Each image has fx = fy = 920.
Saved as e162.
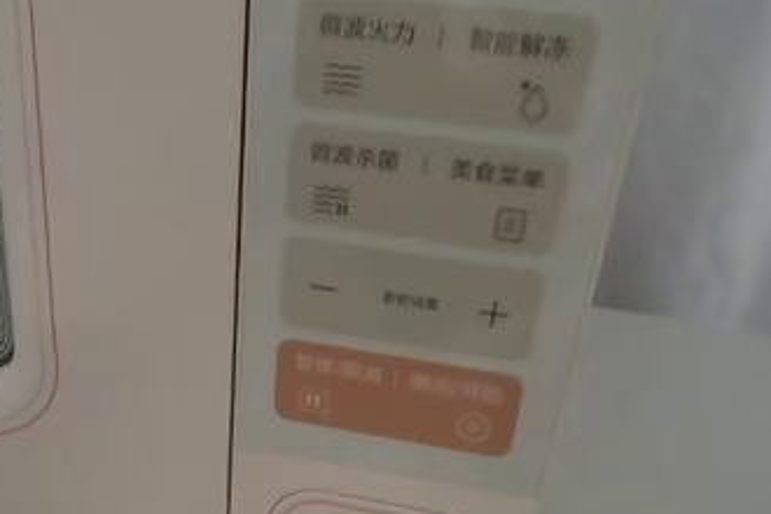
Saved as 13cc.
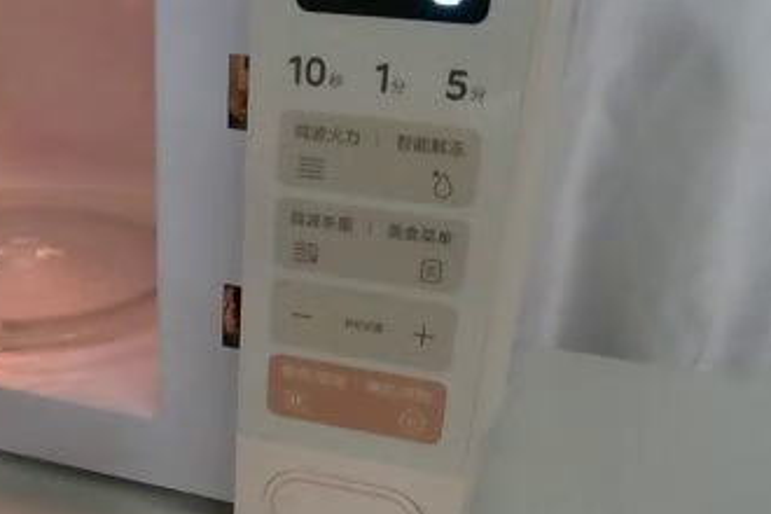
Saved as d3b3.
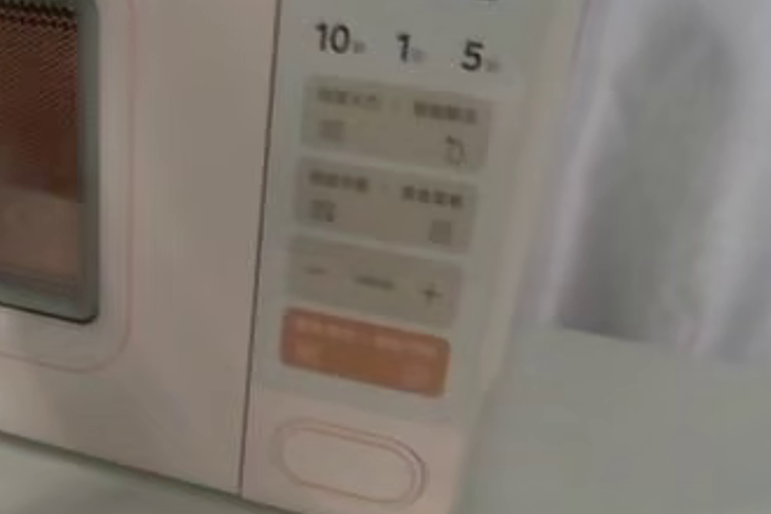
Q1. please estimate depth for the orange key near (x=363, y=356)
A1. ~12.6 in

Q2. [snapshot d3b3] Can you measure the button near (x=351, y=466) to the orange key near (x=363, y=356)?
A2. ~1.8 in

